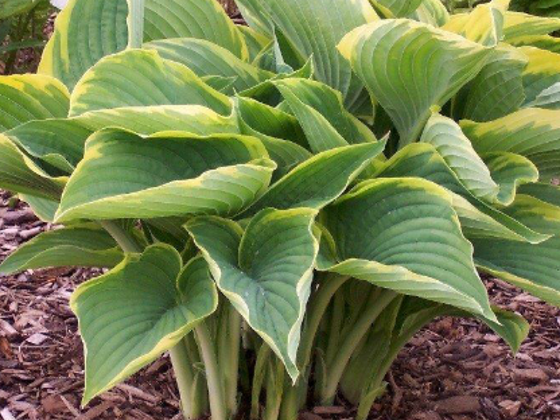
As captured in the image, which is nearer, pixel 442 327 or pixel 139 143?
pixel 139 143

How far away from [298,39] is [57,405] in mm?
894

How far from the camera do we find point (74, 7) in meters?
2.09

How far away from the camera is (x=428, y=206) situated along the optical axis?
1819 mm

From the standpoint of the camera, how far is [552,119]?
197 cm

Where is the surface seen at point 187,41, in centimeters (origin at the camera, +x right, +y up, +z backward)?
(-17, 31, -210)

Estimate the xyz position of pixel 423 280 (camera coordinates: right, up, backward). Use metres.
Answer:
(0.21, -0.10, -1.70)

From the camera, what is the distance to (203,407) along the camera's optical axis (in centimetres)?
229

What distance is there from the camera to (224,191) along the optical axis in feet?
5.77

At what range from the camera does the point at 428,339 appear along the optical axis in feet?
8.74

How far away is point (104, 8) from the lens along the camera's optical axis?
2106 mm

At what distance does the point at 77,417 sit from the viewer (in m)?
2.32

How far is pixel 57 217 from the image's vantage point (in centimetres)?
168

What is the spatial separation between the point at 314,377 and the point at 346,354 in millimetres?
144

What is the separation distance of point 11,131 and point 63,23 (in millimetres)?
359

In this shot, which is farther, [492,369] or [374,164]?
[492,369]

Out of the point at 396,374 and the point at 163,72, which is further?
the point at 396,374

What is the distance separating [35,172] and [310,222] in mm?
444

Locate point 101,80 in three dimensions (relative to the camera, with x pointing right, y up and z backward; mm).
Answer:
(-283, 206, -1833)

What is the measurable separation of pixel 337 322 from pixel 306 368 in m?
0.11

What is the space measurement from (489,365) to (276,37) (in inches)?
36.7
